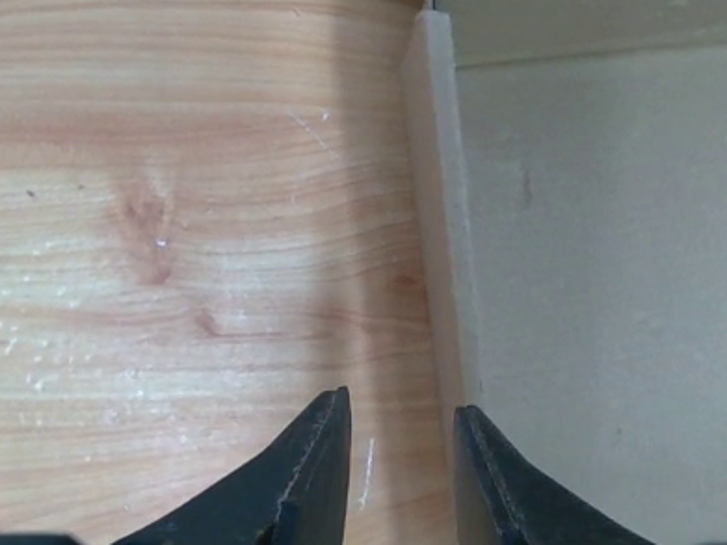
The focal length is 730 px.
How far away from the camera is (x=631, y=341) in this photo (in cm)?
22.1

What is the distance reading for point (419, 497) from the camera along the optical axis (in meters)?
0.221

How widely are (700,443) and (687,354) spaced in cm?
2.9

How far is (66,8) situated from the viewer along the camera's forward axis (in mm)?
209

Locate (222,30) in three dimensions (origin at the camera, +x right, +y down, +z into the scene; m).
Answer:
(-0.039, -0.068, 0.211)

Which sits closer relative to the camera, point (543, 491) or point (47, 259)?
point (543, 491)

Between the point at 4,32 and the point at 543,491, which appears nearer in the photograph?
the point at 543,491

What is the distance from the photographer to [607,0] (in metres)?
0.212

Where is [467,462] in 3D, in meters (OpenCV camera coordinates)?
(0.016, 0.029, 0.110)

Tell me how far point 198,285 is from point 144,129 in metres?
0.046

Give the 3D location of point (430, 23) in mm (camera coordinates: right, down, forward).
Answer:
(19, -69, 206)

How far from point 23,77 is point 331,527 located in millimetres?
161

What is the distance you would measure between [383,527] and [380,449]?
0.025 meters

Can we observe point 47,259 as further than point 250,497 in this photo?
Yes

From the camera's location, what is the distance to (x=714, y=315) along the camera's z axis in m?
0.221

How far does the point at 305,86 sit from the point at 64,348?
10.3 centimetres

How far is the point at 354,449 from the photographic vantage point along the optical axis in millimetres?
220

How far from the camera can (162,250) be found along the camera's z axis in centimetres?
21.4

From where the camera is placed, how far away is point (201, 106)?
0.695 ft

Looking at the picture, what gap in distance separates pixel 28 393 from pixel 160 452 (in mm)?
42

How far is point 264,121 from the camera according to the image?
0.213 metres
